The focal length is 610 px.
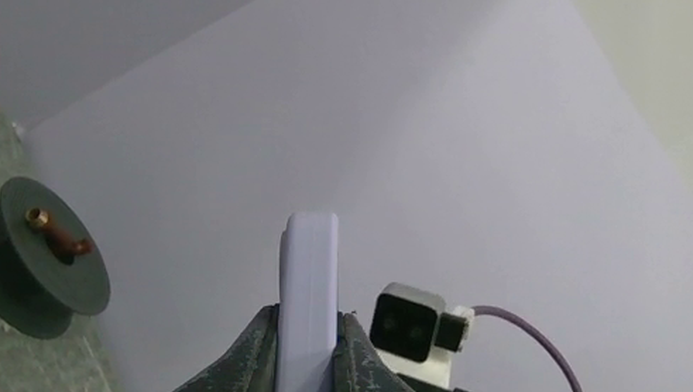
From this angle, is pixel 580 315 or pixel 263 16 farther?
pixel 263 16

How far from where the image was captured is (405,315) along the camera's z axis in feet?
1.27

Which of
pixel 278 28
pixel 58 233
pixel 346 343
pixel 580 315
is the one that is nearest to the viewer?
pixel 346 343

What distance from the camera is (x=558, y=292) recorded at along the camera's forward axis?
2.905 feet

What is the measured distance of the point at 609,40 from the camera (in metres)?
0.98

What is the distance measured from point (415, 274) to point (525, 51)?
0.39 metres

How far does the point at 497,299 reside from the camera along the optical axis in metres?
0.89

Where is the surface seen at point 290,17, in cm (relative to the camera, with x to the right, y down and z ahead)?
(-9.1, -28.6, 101.4)

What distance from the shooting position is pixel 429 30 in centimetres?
98.6

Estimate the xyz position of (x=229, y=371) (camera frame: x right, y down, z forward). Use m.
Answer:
(-0.019, 0.029, 0.099)

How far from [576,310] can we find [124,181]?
0.72 meters

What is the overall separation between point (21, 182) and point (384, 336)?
0.57m

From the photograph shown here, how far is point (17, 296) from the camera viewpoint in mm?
729

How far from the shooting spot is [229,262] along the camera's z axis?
0.93 metres

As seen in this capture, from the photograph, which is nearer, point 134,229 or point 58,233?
point 58,233

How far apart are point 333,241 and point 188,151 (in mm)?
888

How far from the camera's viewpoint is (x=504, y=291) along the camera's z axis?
889mm

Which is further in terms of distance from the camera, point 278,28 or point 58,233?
point 278,28

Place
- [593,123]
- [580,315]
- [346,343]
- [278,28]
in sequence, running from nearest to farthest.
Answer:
[346,343] → [580,315] → [593,123] → [278,28]

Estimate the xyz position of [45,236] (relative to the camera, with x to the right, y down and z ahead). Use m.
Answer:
(-0.368, 0.050, 0.736)

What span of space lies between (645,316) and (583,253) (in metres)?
0.13

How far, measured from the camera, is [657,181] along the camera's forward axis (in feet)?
3.00

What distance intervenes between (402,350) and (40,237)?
0.53 m
